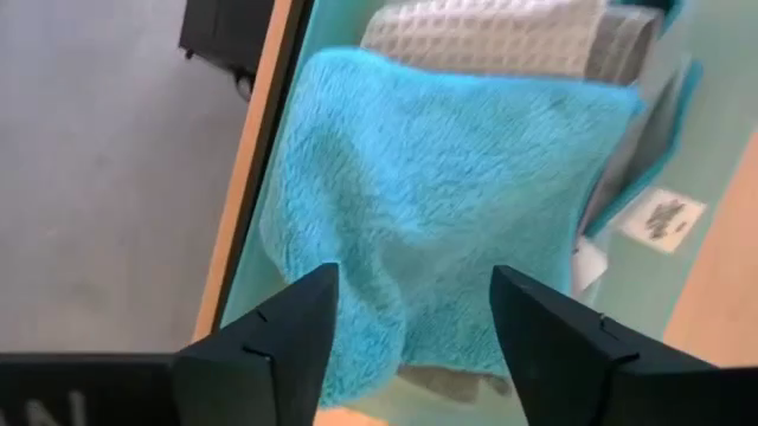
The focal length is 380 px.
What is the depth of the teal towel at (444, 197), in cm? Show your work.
Actual span ~ 12.8 cm
Opposite edges: (420, 365), (462, 76)
Span in the image = sqrt((462 - 420)**2 + (365 - 76)**2) = 292 px
Distance from the camera = focal length * actual span / span in the image = 380 * 12.8 / 292 = 16.7 cm
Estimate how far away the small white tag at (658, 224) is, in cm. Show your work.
Actual span ~ 3.4 cm
Opposite edges: (645, 243), (680, 194)
Span in the image = sqrt((680 - 645)**2 + (243 - 194)**2) = 60 px
Distance from the camera = focal length * actual span / span in the image = 380 * 3.4 / 60 = 21.5 cm
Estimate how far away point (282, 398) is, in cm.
6.1
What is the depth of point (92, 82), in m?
1.029
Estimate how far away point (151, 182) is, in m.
1.045
